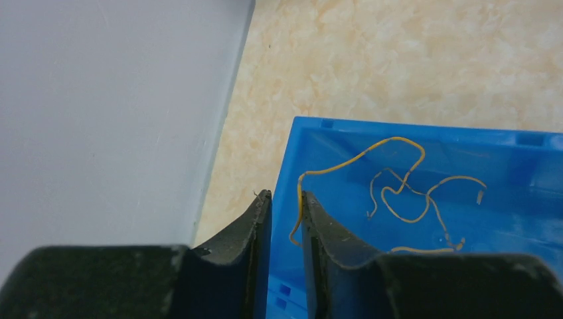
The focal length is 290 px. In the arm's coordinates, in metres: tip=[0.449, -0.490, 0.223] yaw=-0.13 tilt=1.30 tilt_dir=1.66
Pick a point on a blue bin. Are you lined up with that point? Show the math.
Blue bin: pixel (512, 159)
Where the gripper would land if lowered straight down: (401, 231)
Offset right in the picture ≈ 0.100 m
Offset up in the picture ≈ 0.030 m
Picture right, in the arm's axes = (cos(yaw), sin(yaw)) = (cos(-0.13), sin(-0.13)) = (0.992, -0.130)
Picture up, in the arm's axes = (-sin(yaw), cos(yaw)) = (0.130, 0.992)
Move = offset right × picture right + offset up × picture up = 0.100 × (0.992, -0.130) + 0.030 × (0.130, 0.992) = (0.103, 0.017) m
Goal = tip + move = (0.449, -0.490) + (0.103, 0.017) = (0.552, -0.473) m
Length of the move = √(0.103² + 0.017²) = 0.104 m
Lined up (within 0.02 m)? 0.104 ≥ 0.02, so no
